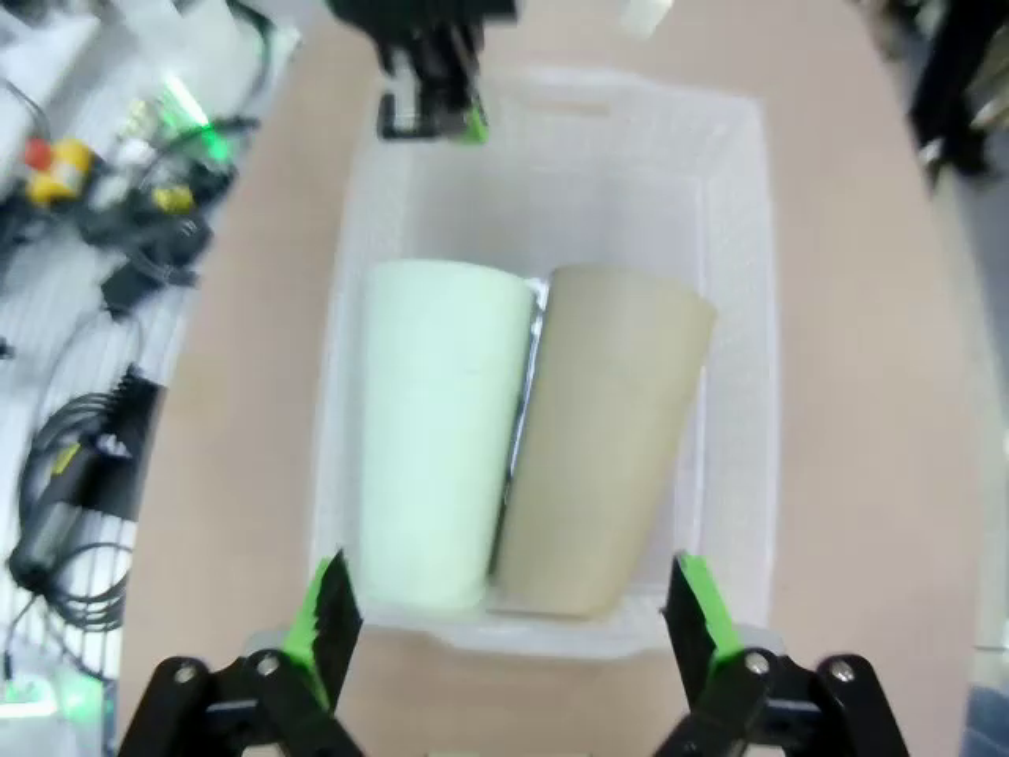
### Hey, how wide's the mint green cup seen at (443, 473) (inches)? Just the number.
2.8

### How long is the mint green cup seen at (443, 473) physically (inches)? Just the number.
6.1

### i need the depth for the tan cup seen at (607, 458)
Measure in inches. Just the number.
9.4

